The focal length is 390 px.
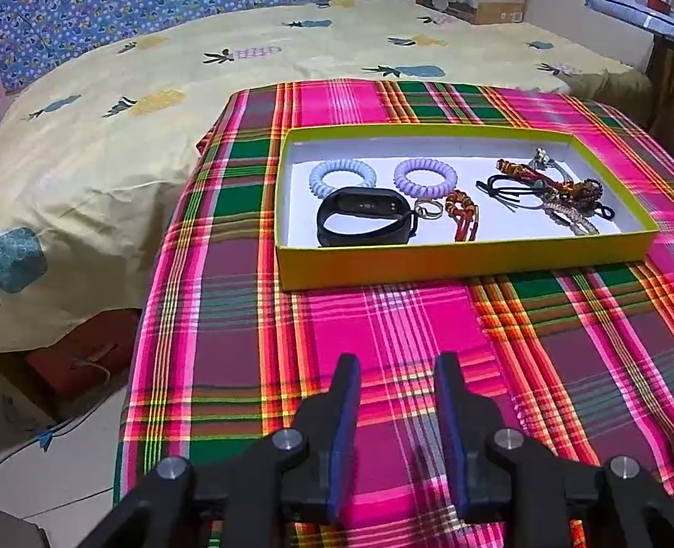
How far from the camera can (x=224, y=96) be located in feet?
2.080

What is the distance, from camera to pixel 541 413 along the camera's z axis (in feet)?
0.558

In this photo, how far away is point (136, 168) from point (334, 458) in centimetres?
52.3

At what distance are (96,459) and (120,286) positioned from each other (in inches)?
15.52

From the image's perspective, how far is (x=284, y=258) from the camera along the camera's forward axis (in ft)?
0.696

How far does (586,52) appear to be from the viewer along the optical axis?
1.014 m

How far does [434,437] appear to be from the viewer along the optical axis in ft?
0.552

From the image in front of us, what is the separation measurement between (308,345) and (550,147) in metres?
0.303

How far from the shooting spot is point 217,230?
270 millimetres

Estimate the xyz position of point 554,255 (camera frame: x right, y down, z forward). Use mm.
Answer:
(141, -11, 224)

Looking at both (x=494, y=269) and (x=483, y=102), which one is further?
(x=483, y=102)

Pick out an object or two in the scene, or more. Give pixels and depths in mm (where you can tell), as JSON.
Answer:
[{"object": "black smart band", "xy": [366, 216]}, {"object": "plaid cloth", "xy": [401, 336], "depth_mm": 209}, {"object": "pineapple sheet", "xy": [149, 96], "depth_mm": 663}, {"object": "red braided bracelet", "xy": [462, 213]}, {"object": "small ring", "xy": [429, 211]}, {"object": "shallow yellow box", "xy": [464, 263], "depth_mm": 222}]

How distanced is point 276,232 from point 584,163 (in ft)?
0.963

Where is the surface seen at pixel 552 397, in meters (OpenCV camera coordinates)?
(0.112, 0.067, 0.176)

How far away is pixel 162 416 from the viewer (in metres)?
0.175

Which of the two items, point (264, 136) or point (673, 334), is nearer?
point (673, 334)

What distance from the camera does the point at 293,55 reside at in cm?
81.5

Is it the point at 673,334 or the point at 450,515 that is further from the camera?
the point at 673,334
